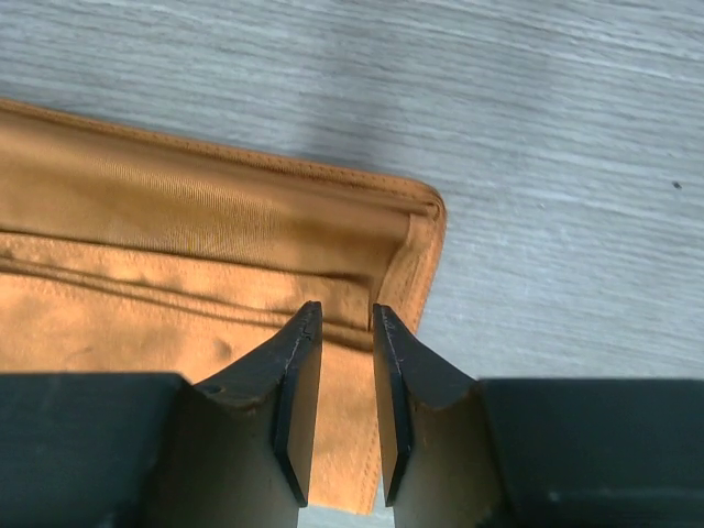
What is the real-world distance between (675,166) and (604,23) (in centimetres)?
5.6

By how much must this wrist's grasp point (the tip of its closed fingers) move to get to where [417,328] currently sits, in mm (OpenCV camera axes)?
(29, 8, 25)

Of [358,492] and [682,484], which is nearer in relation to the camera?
[682,484]

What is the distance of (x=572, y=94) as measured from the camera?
5.62 inches

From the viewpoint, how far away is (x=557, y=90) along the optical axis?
0.14 metres

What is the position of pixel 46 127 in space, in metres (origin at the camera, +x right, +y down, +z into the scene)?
(-0.110, -0.049, 0.153)

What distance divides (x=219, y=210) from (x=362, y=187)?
0.174 ft

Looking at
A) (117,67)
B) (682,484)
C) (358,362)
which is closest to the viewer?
(682,484)

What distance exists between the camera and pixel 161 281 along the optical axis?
0.566 ft

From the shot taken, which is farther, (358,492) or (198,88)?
(358,492)

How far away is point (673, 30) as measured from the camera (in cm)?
13.5

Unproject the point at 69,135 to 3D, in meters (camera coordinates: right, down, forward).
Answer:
(-0.102, -0.046, 0.153)

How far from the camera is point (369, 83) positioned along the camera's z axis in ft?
0.47

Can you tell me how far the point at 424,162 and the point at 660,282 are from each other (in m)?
0.10

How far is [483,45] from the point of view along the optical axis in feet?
0.46

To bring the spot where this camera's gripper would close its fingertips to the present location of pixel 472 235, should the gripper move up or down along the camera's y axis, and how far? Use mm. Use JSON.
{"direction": "up", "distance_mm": 28}

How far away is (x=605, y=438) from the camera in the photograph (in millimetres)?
32

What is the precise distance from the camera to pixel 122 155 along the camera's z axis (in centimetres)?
15.2

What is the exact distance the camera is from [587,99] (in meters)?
0.14

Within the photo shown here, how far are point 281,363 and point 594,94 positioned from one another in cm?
13.4

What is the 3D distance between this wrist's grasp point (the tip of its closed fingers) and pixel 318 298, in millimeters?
24

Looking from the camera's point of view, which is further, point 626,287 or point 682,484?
point 626,287

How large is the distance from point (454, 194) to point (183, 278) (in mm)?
111

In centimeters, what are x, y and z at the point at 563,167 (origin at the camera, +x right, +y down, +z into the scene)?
(7.4, -3.4, 15.1)

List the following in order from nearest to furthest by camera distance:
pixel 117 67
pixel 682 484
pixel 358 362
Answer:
pixel 682 484, pixel 117 67, pixel 358 362

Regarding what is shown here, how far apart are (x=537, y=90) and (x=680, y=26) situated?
0.04 m

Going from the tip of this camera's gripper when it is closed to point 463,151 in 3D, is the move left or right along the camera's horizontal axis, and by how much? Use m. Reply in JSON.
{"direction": "right", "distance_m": 0.041}
